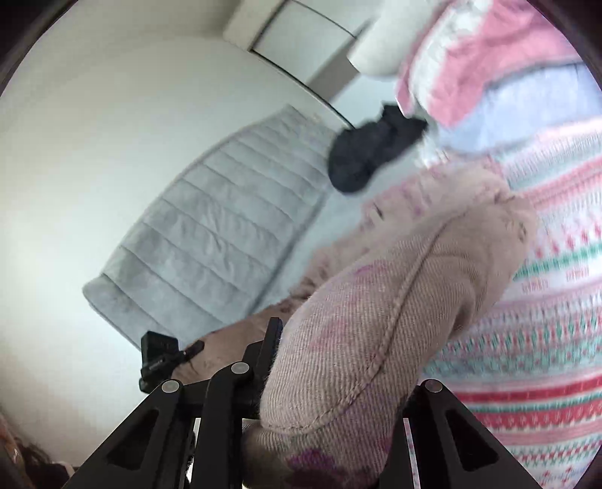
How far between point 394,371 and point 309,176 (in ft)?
4.066

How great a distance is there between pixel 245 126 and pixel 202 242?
2.933 feet

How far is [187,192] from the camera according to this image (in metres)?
0.899

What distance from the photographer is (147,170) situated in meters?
0.938

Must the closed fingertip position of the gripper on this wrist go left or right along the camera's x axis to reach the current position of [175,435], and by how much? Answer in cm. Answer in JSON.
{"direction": "left", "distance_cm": 4.1}

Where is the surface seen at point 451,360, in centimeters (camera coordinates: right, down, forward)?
(16.8, 10.8, 20.3)

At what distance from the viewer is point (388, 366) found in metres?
0.066

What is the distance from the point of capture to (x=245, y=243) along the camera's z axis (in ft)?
3.022

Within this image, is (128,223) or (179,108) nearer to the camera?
(128,223)

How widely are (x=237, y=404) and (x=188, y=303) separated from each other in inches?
31.15

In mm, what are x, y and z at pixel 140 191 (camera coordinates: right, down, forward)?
(-797, -360, 906)

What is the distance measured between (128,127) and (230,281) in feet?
3.867

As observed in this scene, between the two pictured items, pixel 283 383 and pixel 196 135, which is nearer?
pixel 283 383

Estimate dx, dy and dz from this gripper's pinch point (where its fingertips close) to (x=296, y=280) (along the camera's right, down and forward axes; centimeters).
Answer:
(-1.8, 1.8, 65.6)

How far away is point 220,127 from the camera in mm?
1191

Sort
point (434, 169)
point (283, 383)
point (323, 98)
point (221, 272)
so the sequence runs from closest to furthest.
point (283, 383)
point (434, 169)
point (221, 272)
point (323, 98)

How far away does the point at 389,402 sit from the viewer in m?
0.060

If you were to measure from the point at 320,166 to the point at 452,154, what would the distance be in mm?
944

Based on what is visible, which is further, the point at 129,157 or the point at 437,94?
the point at 129,157

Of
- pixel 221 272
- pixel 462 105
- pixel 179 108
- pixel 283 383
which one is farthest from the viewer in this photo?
pixel 179 108

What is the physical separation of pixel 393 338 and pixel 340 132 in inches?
47.32

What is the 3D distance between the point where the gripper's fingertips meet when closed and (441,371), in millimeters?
191

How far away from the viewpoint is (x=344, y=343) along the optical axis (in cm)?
7.2

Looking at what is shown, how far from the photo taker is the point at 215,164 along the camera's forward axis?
1.004 meters

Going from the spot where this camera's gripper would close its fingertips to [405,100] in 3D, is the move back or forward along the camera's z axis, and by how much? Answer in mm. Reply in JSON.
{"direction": "forward", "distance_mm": 292}

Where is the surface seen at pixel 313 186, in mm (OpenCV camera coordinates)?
(66, -414, 1182)

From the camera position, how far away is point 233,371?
7.9 centimetres
